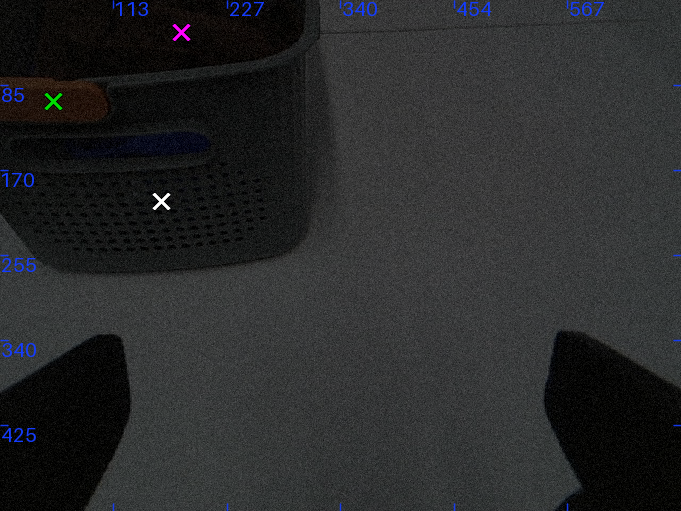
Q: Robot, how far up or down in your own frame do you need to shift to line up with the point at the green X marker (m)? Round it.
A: Looks like 0.04 m up.
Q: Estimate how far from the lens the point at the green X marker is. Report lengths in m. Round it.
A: It's 0.29 m away.
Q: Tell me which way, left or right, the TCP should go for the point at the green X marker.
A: Going by the photo, left.
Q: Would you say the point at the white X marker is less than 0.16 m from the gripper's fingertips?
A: No.
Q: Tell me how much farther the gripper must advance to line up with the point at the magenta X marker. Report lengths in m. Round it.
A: Approximately 0.41 m.
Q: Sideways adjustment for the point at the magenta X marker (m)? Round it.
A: 0.14 m left, approximately.
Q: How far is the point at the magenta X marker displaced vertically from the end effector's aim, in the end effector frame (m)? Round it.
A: Offset is 0.07 m up.
